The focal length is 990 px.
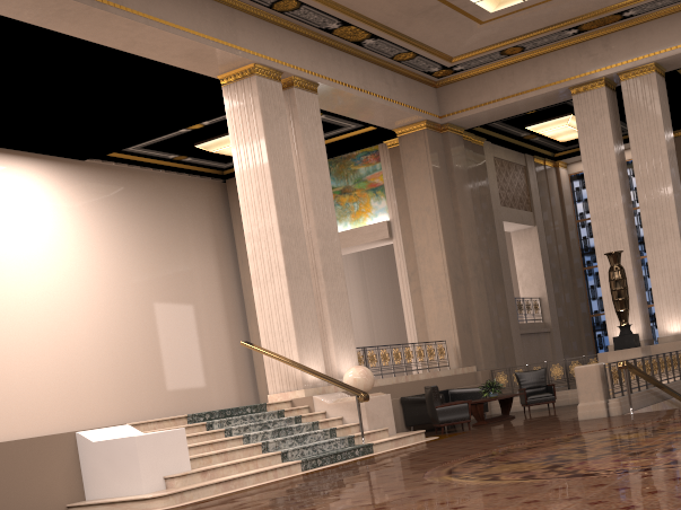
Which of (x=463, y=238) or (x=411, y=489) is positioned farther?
(x=463, y=238)

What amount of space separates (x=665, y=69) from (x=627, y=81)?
3.02ft

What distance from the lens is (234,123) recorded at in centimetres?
1680

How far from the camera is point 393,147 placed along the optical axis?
22626 millimetres

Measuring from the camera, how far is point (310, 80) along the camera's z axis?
17795 millimetres

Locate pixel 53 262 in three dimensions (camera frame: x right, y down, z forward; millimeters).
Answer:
(-5465, 182, 19709)

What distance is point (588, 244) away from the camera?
27.6 metres

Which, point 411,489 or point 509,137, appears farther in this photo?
point 509,137

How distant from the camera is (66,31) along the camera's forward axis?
14.3 metres

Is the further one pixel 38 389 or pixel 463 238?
pixel 463 238

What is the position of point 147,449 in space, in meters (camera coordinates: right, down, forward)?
(-2.19, 2.21, 11.31)

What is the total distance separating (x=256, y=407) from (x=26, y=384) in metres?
5.50

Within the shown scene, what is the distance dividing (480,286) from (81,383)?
8.57 m

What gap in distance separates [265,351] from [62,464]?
15.2ft

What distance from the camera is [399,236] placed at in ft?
73.8

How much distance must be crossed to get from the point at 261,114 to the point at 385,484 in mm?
8522

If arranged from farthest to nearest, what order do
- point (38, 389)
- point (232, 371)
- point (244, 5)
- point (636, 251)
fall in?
point (232, 371) > point (636, 251) > point (38, 389) > point (244, 5)

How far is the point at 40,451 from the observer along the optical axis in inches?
443

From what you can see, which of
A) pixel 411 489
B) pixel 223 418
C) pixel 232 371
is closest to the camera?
pixel 411 489

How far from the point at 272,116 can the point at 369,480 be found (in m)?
8.15

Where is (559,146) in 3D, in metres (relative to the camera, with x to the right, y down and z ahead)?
(5.76, -2.85, 26.35)

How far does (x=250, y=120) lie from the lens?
655 inches

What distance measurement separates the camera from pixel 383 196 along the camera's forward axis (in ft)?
74.8
